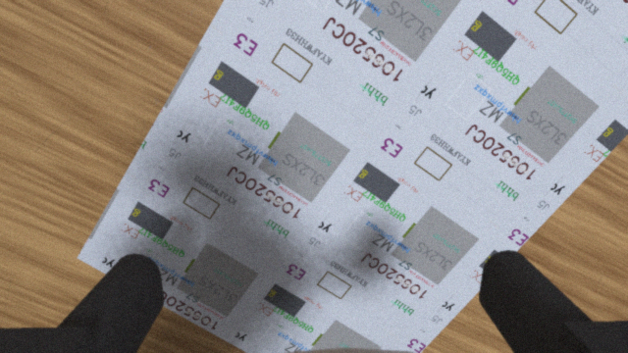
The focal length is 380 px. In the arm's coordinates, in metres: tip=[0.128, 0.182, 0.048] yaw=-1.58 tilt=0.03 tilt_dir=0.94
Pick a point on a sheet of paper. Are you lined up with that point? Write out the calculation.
Sheet of paper: pixel (364, 161)
Spot straight below the gripper: (320, 184)
Offset right in the image ≈ 0.025 m
Offset up in the image ≈ 0.013 m
Image right, in the arm's axes = (cos(yaw), sin(yaw)) = (cos(-1.58), sin(-1.58)) = (-0.009, -1.000)
Image up, in the arm's axes = (-sin(yaw), cos(yaw)) = (1.000, -0.009)
Move = offset right × image right + offset up × image up = 0.025 × (-0.009, -1.000) + 0.013 × (1.000, -0.009) = (0.013, -0.025) m
New position = tip + move = (0.128, 0.182) + (0.013, -0.025) = (0.141, 0.157) m
Distance to move = √(0.013² + (-0.025)²) = 0.028 m
Lined up (within 0.02 m)? 0.028 ≥ 0.02, so no
